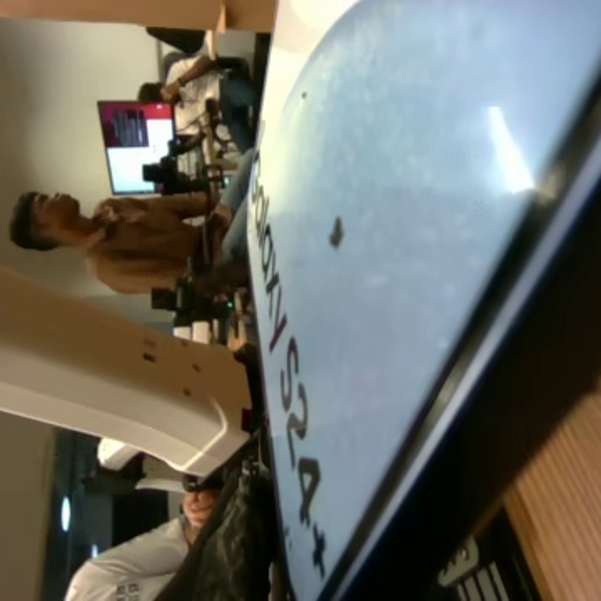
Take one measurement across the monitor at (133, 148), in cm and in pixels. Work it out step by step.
Real span ≈ 29.0 cm
Edge pixels: (106, 148), (167, 148)
Span in pixels = 167 - 106 = 61 px
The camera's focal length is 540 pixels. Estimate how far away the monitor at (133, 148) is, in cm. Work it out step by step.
Depth = focal length · real span / span in pixels = 540 · 29.0 / 61 = 256.7 cm
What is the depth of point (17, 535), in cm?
340.4
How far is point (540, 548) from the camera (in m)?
0.29
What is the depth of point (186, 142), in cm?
239.1
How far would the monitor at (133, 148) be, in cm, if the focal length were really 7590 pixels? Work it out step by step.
Depth = focal length · real span / span in pixels = 7590 · 29.0 / 61 = 3608.4 cm
